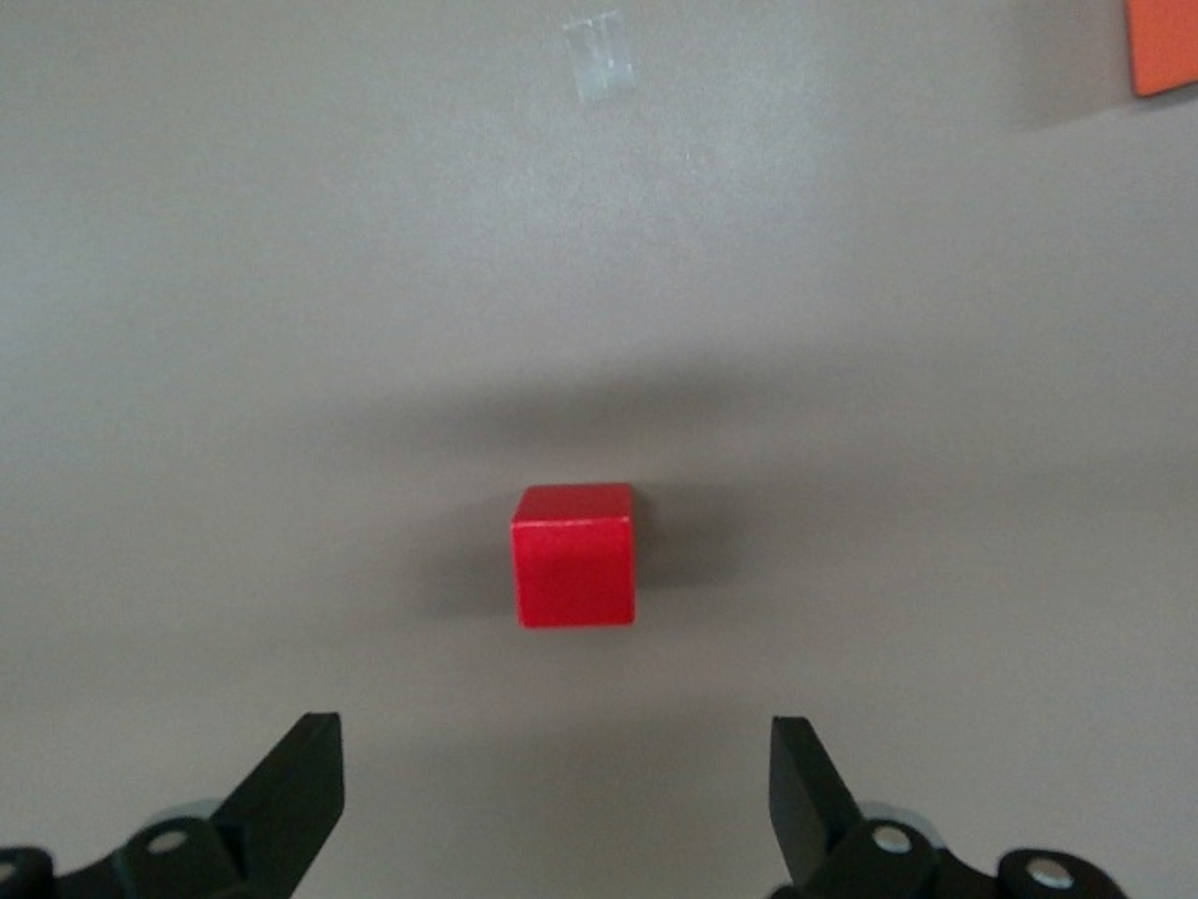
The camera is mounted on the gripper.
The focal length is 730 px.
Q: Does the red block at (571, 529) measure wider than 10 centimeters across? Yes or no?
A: No.
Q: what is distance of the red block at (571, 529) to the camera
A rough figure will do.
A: 29 centimeters.
